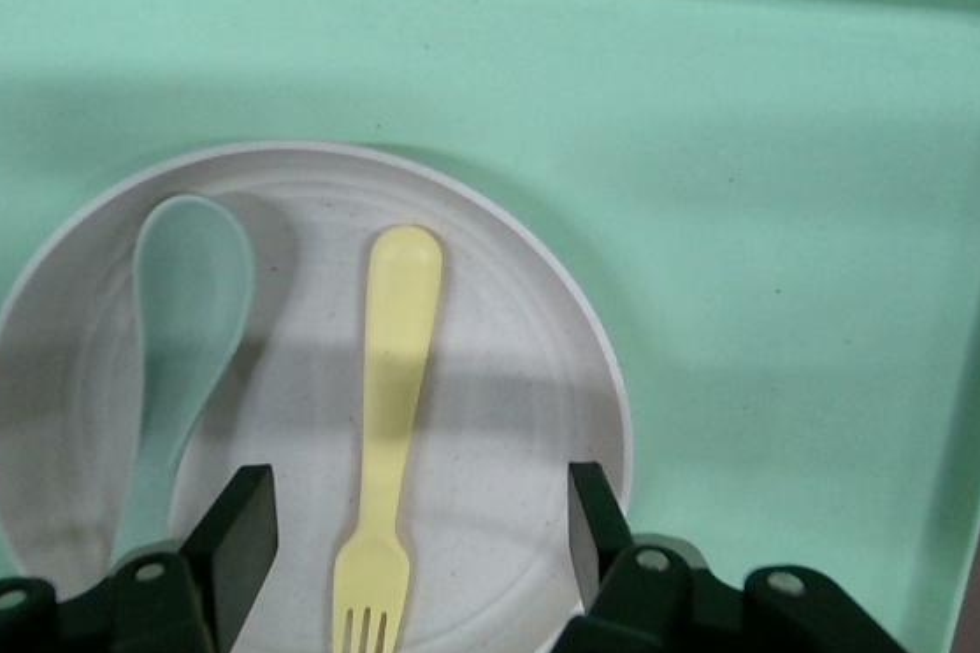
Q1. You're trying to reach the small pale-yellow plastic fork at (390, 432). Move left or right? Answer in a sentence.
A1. Measured against the claw, the small pale-yellow plastic fork at (390, 432) lies left.

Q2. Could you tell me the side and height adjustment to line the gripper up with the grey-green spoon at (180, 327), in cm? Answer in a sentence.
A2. Getting the TCP in line with the grey-green spoon at (180, 327) takes 7.5 cm to the left and 2.9 cm up.

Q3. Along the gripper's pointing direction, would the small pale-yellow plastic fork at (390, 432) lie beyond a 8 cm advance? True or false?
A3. False.

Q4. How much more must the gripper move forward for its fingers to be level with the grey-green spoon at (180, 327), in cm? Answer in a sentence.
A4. The forward distance from the fingertips along the tool axis to the grey-green spoon at (180, 327) is 4.5 cm.

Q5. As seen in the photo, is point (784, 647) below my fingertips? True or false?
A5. True.

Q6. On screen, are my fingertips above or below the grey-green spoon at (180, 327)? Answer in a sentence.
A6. The fingertips appear below the grey-green spoon at (180, 327) in the camera image.

